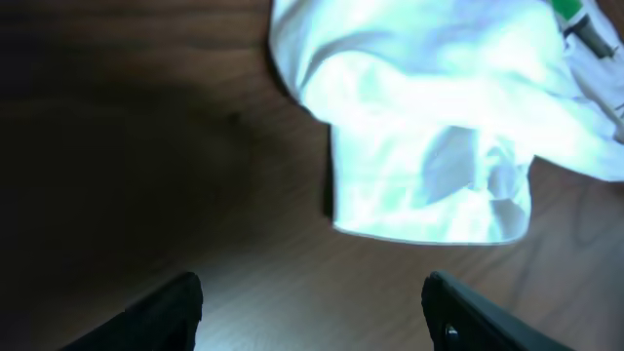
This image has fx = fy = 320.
> How far does pixel <518, 14> sit from pixel <585, 67>?
a) 11.3 cm
b) 5.1 cm
a) 11.3 cm
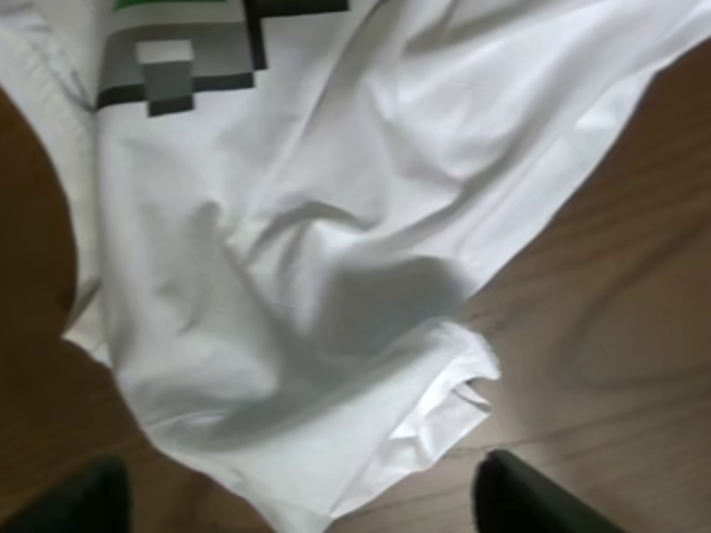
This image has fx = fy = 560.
> How far does pixel <28, 302> sit from pixel <166, 73>?
a) 19.2 cm
b) 13.5 cm
c) 9.5 cm
b) 13.5 cm
